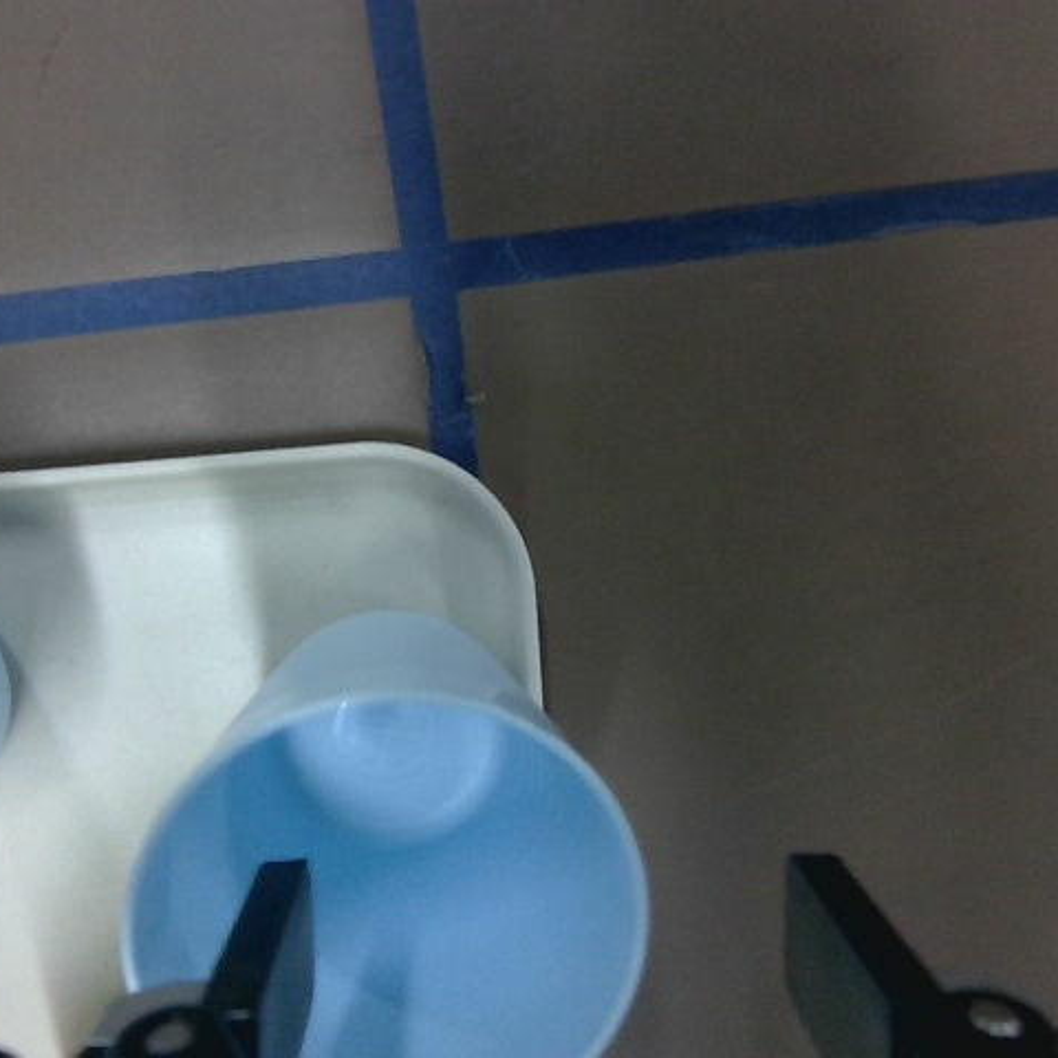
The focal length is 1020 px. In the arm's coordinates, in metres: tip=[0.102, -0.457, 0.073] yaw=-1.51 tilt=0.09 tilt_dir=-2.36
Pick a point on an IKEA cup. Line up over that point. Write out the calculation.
IKEA cup: pixel (417, 860)
Spot straight below the gripper: (505, 742)
Offset right in the image ≈ -0.020 m
Offset up in the image ≈ -0.023 m
Image right, in the arm's axes = (cos(yaw), sin(yaw)) = (cos(-1.51), sin(-1.51)) = (0.061, -0.998)
Image up, in the arm's axes = (-sin(yaw), cos(yaw)) = (0.998, 0.061)
Move = offset right × image right + offset up × image up = -0.020 × (0.061, -0.998) + (-0.023) × (0.998, 0.061) = (-0.024, 0.019) m
Goal = tip + move = (0.102, -0.457) + (-0.024, 0.019) = (0.078, -0.438) m
Length of the move = √((-0.024)² + 0.019²) = 0.031 m
Lined up before moving (within 0.02 m)? 0.031 ≥ 0.02, so no
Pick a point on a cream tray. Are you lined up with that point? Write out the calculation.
Cream tray: pixel (417, 530)
Spot straight below the gripper: (505, 742)
Offset right in the image ≈ -0.019 m
Offset up in the image ≈ 0.048 m
Image right, in the arm's axes = (cos(yaw), sin(yaw)) = (cos(-1.51), sin(-1.51)) = (0.061, -0.998)
Image up, in the arm's axes = (-sin(yaw), cos(yaw)) = (0.998, 0.061)
Move = offset right × image right + offset up × image up = -0.019 × (0.061, -0.998) + 0.048 × (0.998, 0.061) = (0.047, 0.022) m
Goal = tip + move = (0.102, -0.457) + (0.047, 0.022) = (0.149, -0.435) m
Length of the move = √(0.047² + 0.022²) = 0.052 m
Lined up (within 0.02 m)? 0.052 ≥ 0.02, so no
